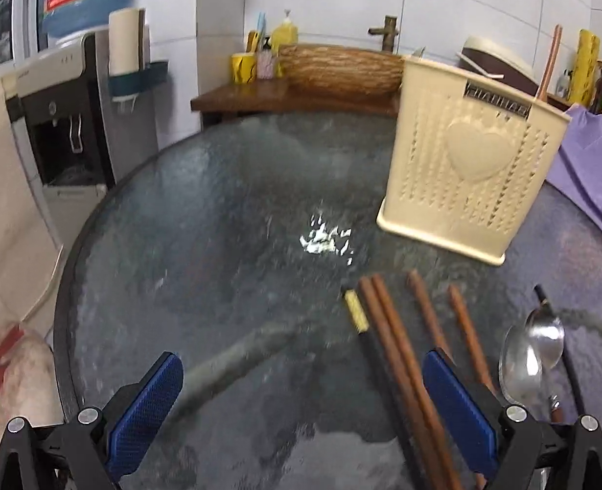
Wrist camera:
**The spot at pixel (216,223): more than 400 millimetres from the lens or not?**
no

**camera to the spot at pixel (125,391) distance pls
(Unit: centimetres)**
The spot at pixel (125,391) sits about 7.3 centimetres away.

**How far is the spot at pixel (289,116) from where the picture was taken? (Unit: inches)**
22.1 inches from the camera.

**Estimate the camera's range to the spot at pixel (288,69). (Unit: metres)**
Looks like 0.731 metres.

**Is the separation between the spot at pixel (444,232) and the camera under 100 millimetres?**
no

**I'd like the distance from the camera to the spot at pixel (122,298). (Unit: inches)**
Estimated at 7.7 inches.

